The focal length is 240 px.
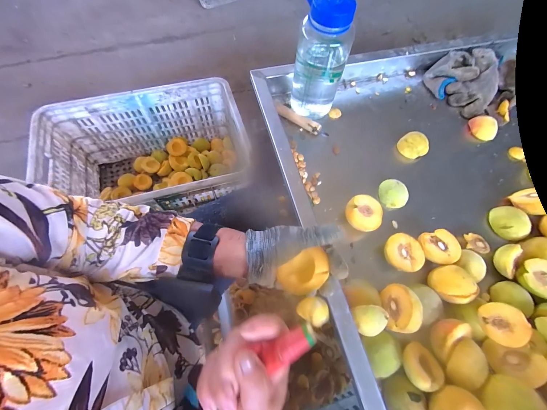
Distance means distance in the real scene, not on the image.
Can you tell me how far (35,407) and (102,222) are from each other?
15.7cm

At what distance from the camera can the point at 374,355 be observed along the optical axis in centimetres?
34.4

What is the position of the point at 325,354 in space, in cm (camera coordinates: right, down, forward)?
(12.1, 34.5, 56.3)

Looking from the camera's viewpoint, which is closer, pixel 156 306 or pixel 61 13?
pixel 156 306

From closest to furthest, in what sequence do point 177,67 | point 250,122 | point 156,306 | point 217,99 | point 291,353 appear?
point 291,353 → point 156,306 → point 217,99 → point 250,122 → point 177,67

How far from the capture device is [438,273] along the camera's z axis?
383 mm

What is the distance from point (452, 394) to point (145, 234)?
1.391 ft

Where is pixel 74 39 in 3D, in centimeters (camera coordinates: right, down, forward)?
(-99.0, -82.8, 121.6)

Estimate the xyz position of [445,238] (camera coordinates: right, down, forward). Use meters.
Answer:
(0.289, 0.056, 0.409)

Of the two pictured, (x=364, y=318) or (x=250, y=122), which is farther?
(x=250, y=122)

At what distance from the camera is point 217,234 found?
28.6 centimetres

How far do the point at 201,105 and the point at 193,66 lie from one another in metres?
0.56

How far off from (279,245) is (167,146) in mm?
723

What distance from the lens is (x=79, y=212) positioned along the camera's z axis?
0.25 metres

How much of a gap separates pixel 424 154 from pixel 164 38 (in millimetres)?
1329

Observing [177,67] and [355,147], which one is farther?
[177,67]

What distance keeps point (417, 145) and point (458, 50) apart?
30.0 cm

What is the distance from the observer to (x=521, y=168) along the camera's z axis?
0.51 m

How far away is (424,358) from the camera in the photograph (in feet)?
1.12

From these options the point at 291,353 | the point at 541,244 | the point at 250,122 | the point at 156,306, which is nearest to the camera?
the point at 291,353

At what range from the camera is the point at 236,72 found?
1209 mm

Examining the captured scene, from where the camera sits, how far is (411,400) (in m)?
0.32

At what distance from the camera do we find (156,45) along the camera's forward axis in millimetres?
1202
